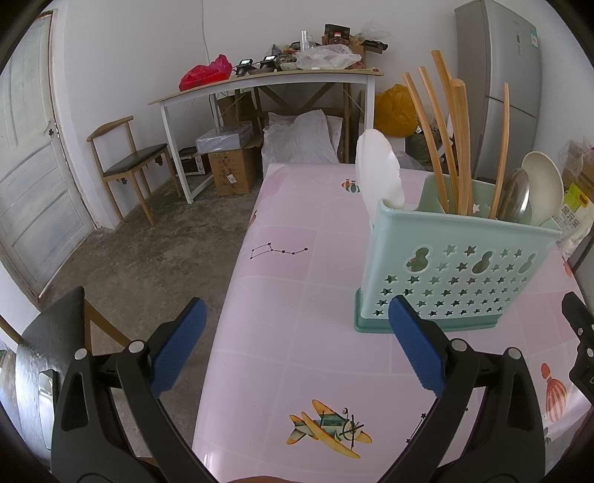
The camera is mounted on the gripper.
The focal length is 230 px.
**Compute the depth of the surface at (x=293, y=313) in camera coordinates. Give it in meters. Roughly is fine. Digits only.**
0.23

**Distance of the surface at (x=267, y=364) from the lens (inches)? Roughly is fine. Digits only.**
8

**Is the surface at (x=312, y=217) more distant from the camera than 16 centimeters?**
yep

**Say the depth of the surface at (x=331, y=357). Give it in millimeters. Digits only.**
193

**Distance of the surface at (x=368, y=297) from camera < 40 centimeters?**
yep

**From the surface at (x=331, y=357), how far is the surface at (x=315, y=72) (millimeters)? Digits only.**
925

